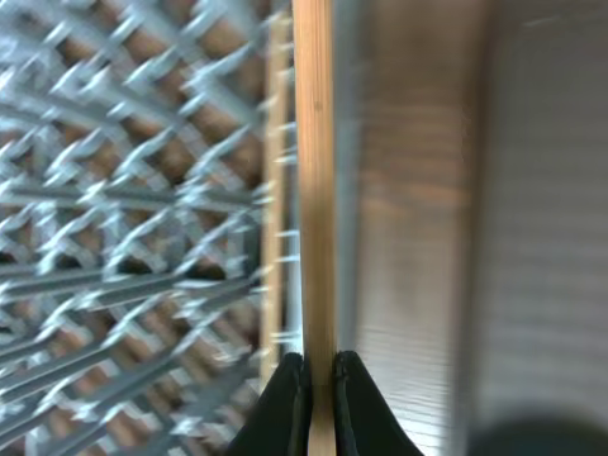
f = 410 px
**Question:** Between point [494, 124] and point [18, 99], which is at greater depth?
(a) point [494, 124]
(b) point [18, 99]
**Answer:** b

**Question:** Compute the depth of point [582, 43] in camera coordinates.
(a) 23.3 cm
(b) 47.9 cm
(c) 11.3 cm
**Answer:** a

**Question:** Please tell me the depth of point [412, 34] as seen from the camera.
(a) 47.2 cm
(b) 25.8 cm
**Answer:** b

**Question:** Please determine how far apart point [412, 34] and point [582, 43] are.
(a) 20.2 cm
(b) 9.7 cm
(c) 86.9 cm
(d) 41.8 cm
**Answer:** b

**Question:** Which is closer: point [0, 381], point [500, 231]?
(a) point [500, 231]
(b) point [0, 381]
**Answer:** a

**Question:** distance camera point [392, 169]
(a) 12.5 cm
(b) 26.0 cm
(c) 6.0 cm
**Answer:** b

